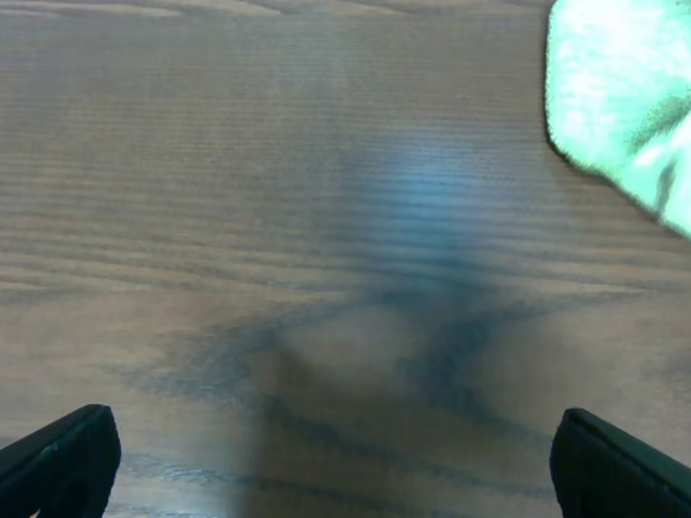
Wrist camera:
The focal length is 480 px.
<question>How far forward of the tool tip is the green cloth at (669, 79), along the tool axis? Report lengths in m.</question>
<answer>Counting only the direction the gripper points, the green cloth at (669, 79) is ahead of the jaw tips by 0.202 metres.</answer>
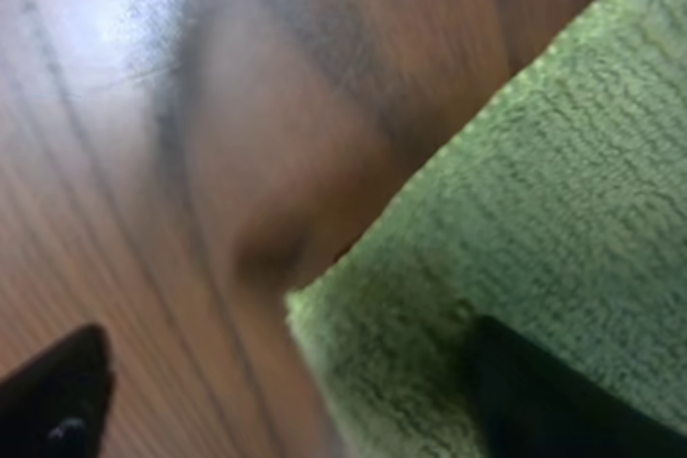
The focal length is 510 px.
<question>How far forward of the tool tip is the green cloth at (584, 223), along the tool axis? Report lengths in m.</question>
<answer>Counting only the direction the gripper points, the green cloth at (584, 223) is ahead of the jaw tips by 0.007 metres.</answer>
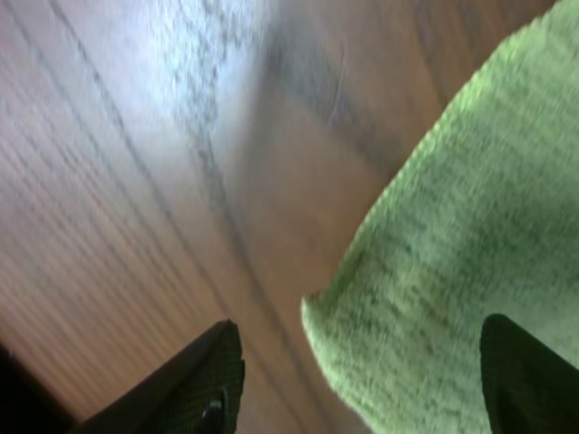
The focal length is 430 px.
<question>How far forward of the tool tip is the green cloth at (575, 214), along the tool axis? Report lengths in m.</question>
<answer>Counting only the direction the gripper points, the green cloth at (575, 214) is ahead of the jaw tips by 0.019 metres.</answer>
